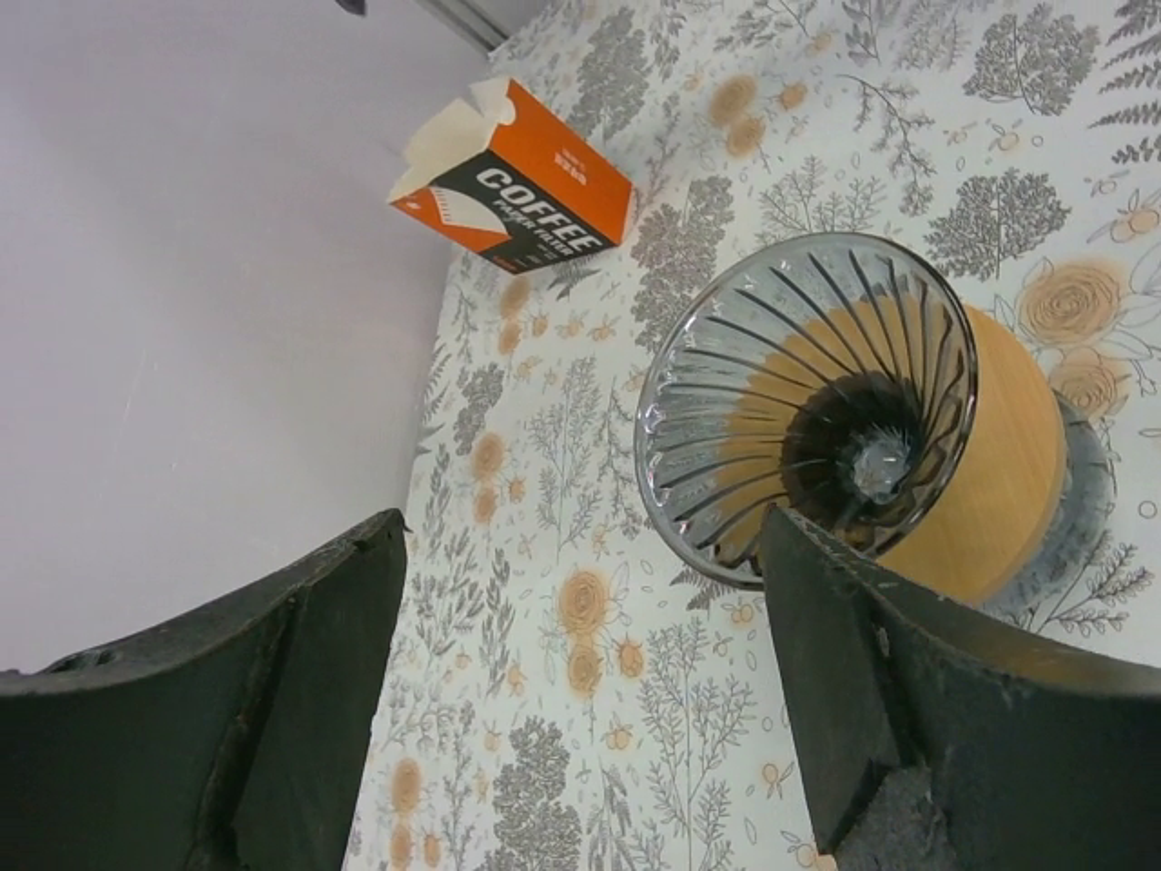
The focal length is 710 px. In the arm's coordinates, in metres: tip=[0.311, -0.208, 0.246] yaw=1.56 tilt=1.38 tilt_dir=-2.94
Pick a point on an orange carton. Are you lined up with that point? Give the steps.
Orange carton: at (501, 176)
Going straight down, the gripper lands at: (990, 638)
Error right in the picture ≈ -0.205 m
Error up in the picture ≈ 0.321 m
Picture right, in the arm's axes = (cos(yaw), sin(yaw)) = (cos(1.56), sin(1.56)) = (0.011, 1.000)
Picture up, in the arm's axes = (-sin(yaw), cos(yaw)) = (-1.000, 0.011)
Move = error right · picture right + error up · picture up = -0.205 · (0.011, 1.000) + 0.321 · (-1.000, 0.011) = (-0.323, -0.201) m
New position = tip + move = (0.311, -0.208) + (-0.323, -0.201) = (-0.012, -0.409) m
Distance to move = √((-0.323)² + (-0.201)²) = 0.380 m
Lined up (within 0.02 m)? 0.380 ≥ 0.02, so no
